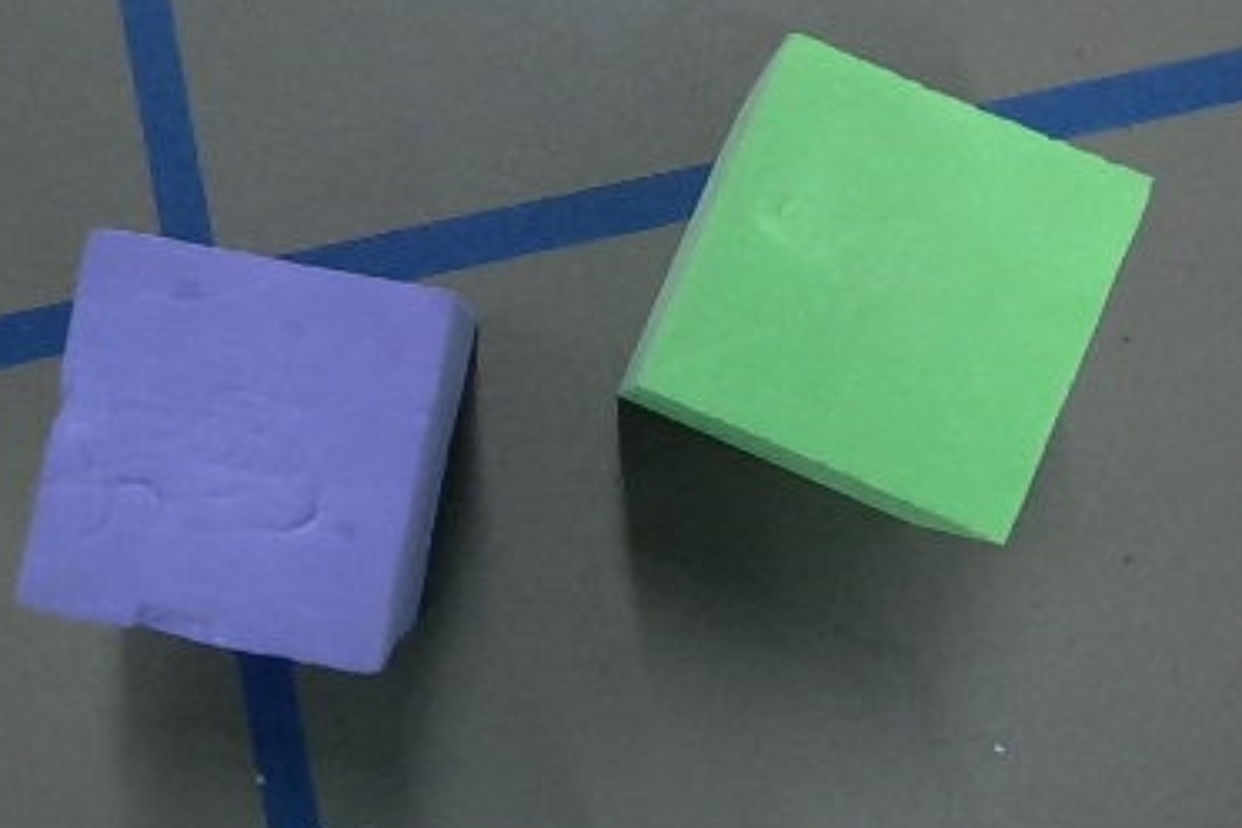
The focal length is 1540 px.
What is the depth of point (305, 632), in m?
0.21
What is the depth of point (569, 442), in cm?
26.4
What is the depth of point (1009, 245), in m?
0.20
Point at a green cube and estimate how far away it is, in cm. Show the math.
Location: (893, 272)
Opposite edges: (698, 211), (1077, 369)
Size in pixels = sqrt((1077 - 698)**2 + (369 - 211)**2) = 411 px
True size ~ 5.4 cm
Distance from the camera = focal length * true size / size in pixels = 1540 * 5.4 / 411 = 20.2 cm
